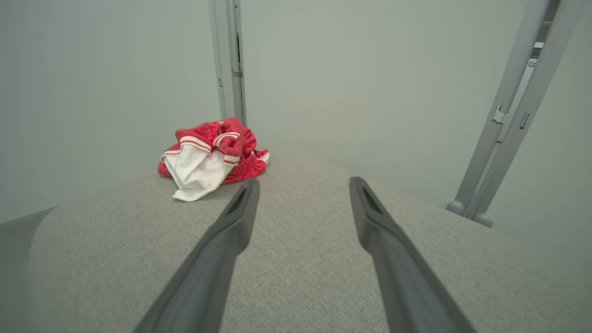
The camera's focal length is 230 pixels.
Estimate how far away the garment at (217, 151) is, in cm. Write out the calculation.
Real size ≈ 19.2 cm
Edge pixels: (163, 174), (254, 137)
Size in the image = √((254 − 163)² + (174 − 137)²) = 98 px
Distance = focal length × real size ÷ size in the image = 230 × 19.2 ÷ 98 = 45.1 cm
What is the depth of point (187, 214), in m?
0.340
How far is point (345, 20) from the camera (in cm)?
69.2
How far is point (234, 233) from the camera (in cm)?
8.2
